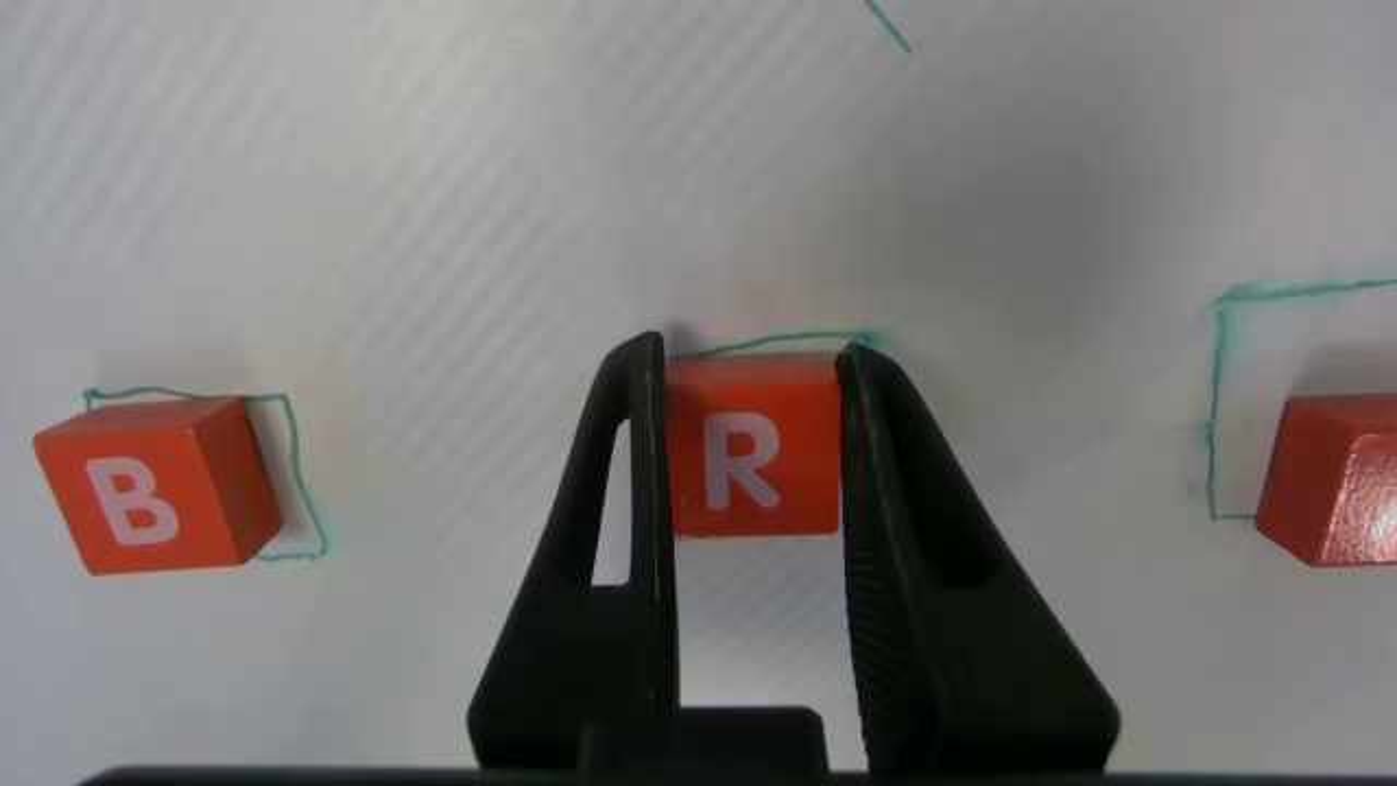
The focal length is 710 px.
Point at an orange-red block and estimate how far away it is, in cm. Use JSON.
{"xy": [1326, 514], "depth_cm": 12.8}
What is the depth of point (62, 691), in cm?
15.9
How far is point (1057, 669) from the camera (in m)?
0.07
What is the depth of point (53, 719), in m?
0.16
